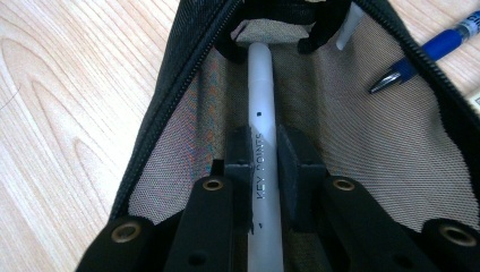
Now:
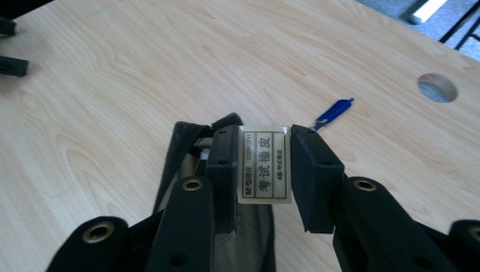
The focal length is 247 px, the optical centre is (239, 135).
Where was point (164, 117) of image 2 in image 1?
out of view
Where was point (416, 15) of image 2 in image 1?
out of view
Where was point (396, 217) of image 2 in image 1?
on the gripper
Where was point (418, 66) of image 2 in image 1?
out of view
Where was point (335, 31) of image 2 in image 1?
out of view
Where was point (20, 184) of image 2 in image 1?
out of view
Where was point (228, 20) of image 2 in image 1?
out of view
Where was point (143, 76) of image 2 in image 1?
out of view
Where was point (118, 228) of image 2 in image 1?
on the gripper
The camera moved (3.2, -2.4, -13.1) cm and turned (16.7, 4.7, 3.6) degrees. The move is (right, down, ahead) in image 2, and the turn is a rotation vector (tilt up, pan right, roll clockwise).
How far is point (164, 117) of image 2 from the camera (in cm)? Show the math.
In image 1: out of view, so can't triangulate
Depth by eye ≈ 30.7 cm
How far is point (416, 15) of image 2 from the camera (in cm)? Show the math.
In image 1: out of view, so can't triangulate
Depth by eye ≈ 128.7 cm
